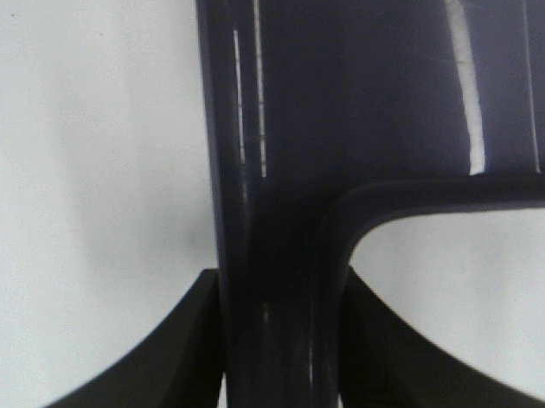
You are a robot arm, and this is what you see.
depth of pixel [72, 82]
0.152 m.

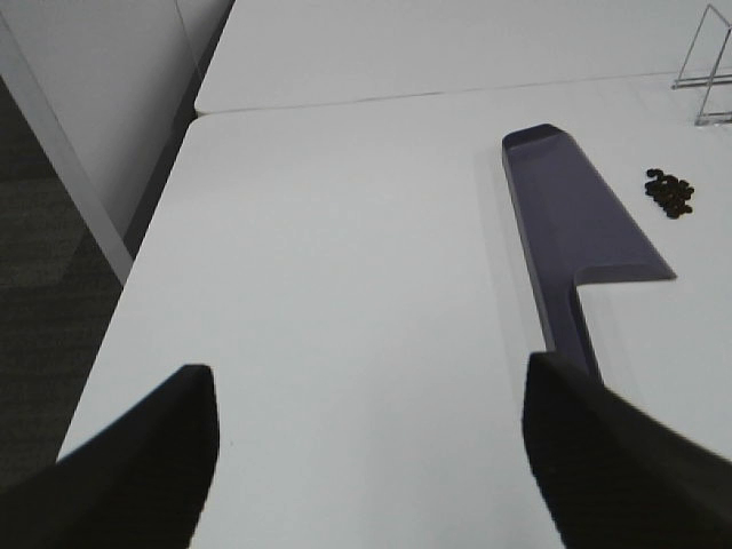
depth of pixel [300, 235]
0.527 m.

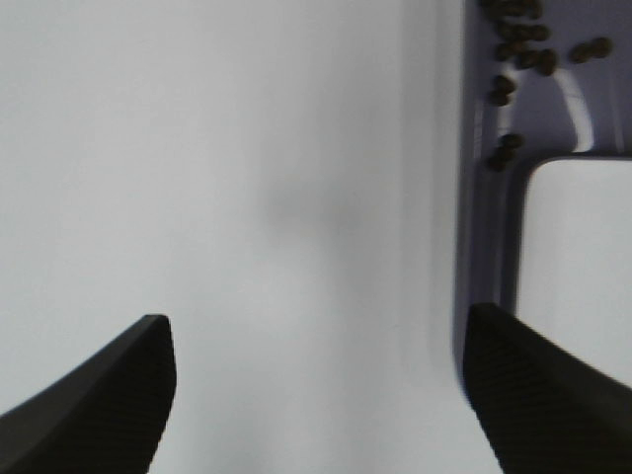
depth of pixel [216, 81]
0.268 m.

